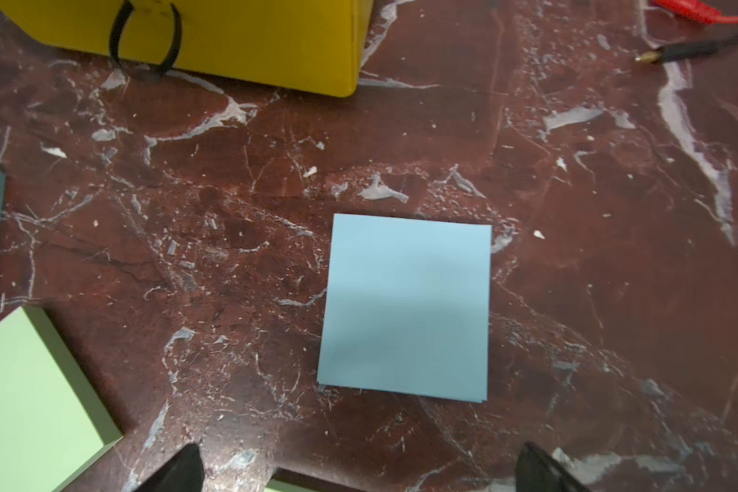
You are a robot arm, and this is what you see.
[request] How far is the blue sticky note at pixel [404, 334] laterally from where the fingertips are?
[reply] 21 millimeters to the right.
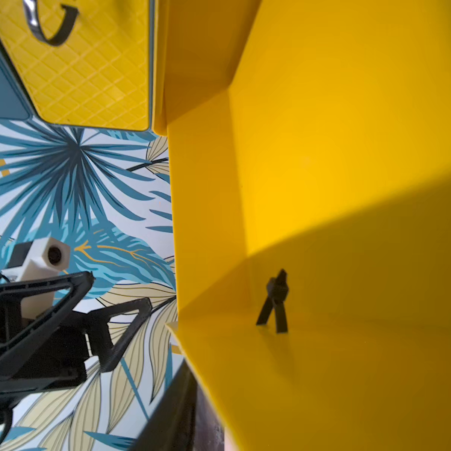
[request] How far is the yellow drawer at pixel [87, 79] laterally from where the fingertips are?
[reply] 90 millimeters to the left.
